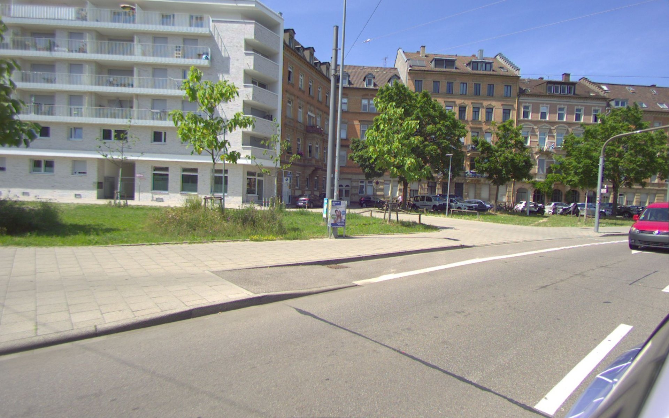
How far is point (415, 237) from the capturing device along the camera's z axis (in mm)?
13017

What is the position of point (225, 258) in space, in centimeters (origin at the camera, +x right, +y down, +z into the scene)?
(-230, 113, 766)

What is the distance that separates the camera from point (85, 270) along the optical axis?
5848mm

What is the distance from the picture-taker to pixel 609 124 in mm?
31471

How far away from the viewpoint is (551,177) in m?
48.5

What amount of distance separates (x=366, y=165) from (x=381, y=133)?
16632mm

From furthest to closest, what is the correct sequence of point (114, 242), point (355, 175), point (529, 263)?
1. point (355, 175)
2. point (529, 263)
3. point (114, 242)

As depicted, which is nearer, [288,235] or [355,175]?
[288,235]

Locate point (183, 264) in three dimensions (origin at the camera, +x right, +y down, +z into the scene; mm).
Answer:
(-2870, 1128, 6755)

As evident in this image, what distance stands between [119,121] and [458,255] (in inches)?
1272

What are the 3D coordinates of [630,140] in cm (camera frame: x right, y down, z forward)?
(2999, -619, 3455)

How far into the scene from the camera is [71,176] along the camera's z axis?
106ft

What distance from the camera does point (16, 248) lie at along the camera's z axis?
7.14 m

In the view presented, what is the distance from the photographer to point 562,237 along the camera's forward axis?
16.3 metres

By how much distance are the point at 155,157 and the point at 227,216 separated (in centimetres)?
2429

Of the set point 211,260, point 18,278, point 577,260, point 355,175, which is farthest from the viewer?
point 355,175

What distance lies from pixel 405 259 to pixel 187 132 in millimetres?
8589

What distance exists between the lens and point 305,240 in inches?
415

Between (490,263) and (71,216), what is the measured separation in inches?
604

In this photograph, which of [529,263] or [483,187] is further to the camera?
[483,187]

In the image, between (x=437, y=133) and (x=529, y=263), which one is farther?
(x=437, y=133)

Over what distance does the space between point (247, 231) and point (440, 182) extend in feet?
138

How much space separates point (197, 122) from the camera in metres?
11.3
